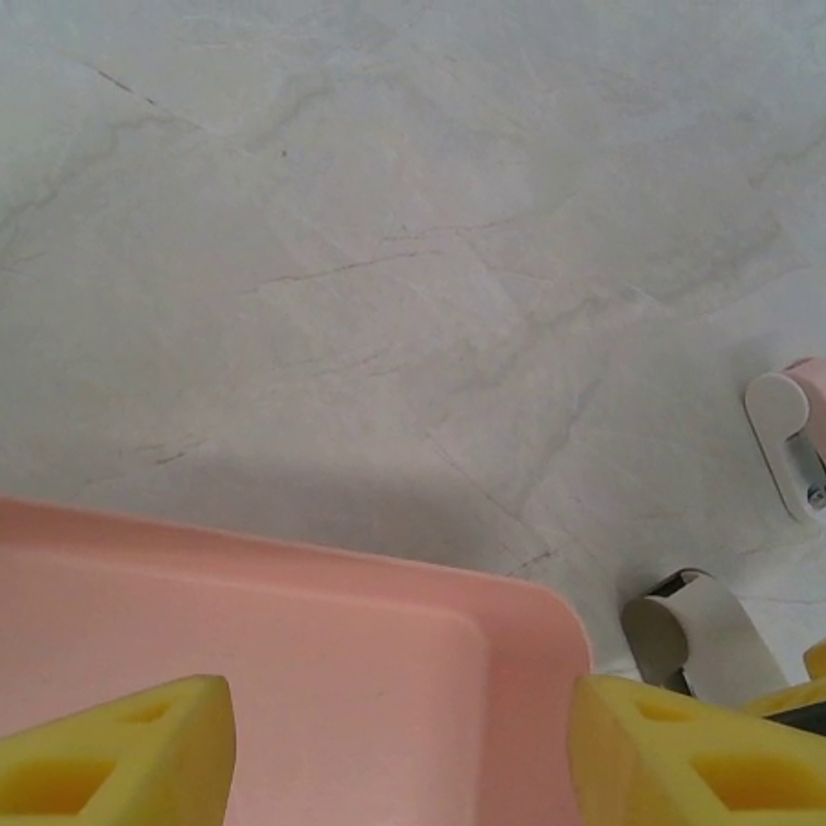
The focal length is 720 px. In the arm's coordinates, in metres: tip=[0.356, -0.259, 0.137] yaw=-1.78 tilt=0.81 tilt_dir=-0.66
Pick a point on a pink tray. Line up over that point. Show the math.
Pink tray: pixel (400, 687)
Going straight down, the gripper lands at: (221, 671)
Offset right in the image ≈ 0.052 m
Offset up in the image ≈ -0.006 m
Image right, in the arm's axes = (cos(yaw), sin(yaw)) = (cos(-1.78), sin(-1.78)) = (-0.208, -0.978)
Image up, in the arm's axes = (-sin(yaw), cos(yaw)) = (0.978, -0.208)
Move = offset right × image right + offset up × image up = 0.052 × (-0.208, -0.978) + (-0.006) × (0.978, -0.208) = (-0.017, -0.050) m
Goal = tip + move = (0.356, -0.259) + (-0.017, -0.050) = (0.339, -0.309) m
Distance to move = √((-0.017)² + (-0.050)²) = 0.053 m
Lined up before the move (within 0.02 m)? 0.053 ≥ 0.02, so no
